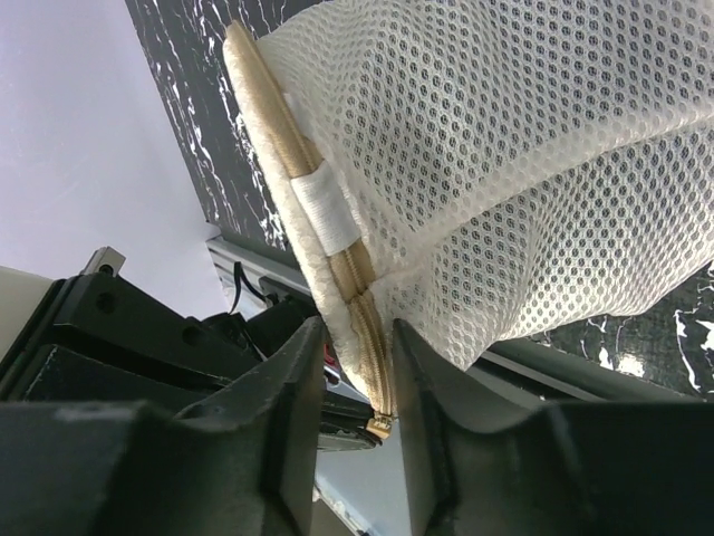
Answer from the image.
- Which is closer to where the photo was taken from, the spot at (473,347) or the spot at (44,146)?
- The spot at (473,347).
- whats closer to the camera the spot at (66,294) or the spot at (251,201)
- The spot at (66,294).
- Tell me the distance between the camera and the spot at (205,201).
- 667 millimeters.
- The spot at (431,319) — depth?
- 151 millimeters.
- What is the Euclidean distance between the spot at (205,201) and the spot at (66,294)?
- 541 millimeters.
- From where this photo was taken, how far away is the spot at (321,86)?
- 134 millimeters.
- Tell me how far it is between the spot at (473,347) and the spot at (44,146).
- 656 millimeters.
